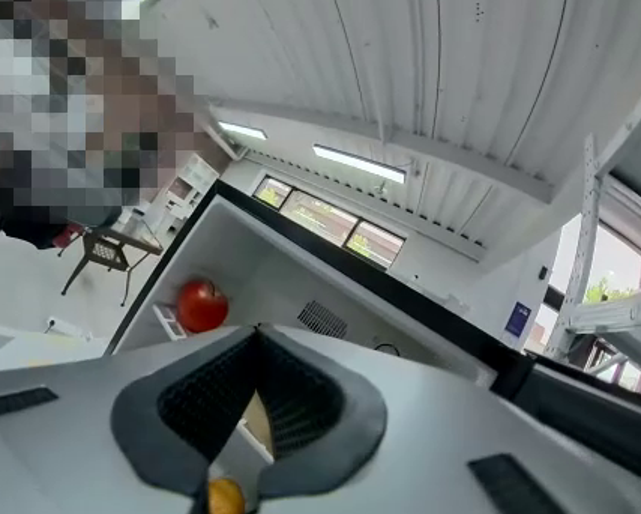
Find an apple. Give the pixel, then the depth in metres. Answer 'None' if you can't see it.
[203, 305], 0.3m
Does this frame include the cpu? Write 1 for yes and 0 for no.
0
